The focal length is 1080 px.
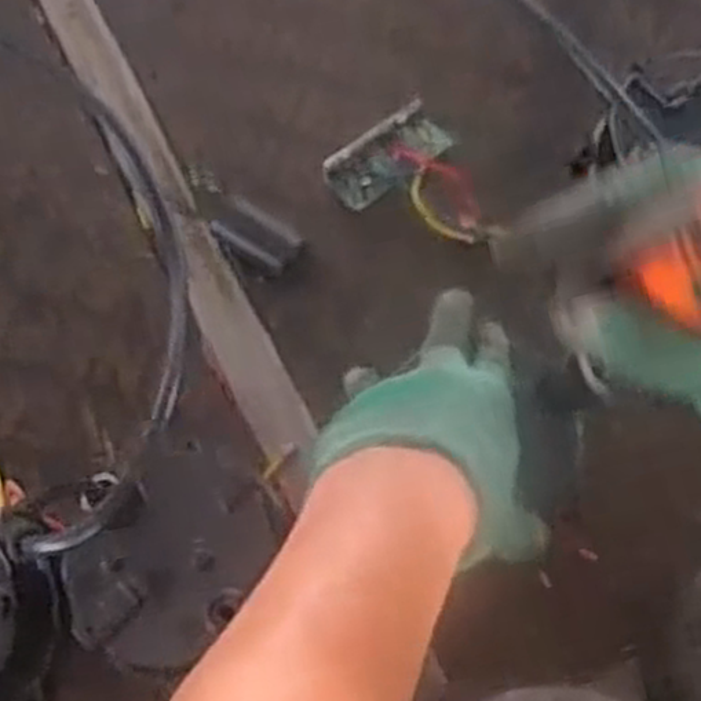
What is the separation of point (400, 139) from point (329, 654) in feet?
1.399

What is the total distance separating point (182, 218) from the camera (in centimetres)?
69.4

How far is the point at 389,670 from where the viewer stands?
357mm

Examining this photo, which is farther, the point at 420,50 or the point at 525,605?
the point at 420,50

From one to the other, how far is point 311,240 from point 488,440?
23.8 cm

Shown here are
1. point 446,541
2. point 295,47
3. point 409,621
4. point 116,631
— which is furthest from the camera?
point 295,47

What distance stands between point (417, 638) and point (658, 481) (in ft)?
0.871

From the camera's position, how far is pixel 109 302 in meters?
0.690

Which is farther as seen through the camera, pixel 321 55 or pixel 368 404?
pixel 321 55

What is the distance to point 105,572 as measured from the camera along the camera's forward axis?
0.564 metres

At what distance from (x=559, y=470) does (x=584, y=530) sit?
0.119ft

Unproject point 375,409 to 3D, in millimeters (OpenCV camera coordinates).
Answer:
(12, 27, 499)

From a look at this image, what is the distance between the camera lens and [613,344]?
1.129ft

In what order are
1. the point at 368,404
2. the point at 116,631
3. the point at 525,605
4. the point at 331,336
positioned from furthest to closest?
the point at 331,336
the point at 525,605
the point at 116,631
the point at 368,404

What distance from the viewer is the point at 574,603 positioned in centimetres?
60.8

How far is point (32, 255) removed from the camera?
2.269ft

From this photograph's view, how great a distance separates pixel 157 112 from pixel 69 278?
5.16 inches

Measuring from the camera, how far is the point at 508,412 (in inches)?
20.18

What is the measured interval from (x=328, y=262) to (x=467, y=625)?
0.238 metres

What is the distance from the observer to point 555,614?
1.995 ft

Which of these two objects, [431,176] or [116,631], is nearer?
[116,631]

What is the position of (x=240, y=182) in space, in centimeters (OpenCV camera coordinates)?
(-7.2, -11.0, 70.5)

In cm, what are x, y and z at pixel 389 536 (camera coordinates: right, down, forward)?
(1.4, 6.8, 39.9)
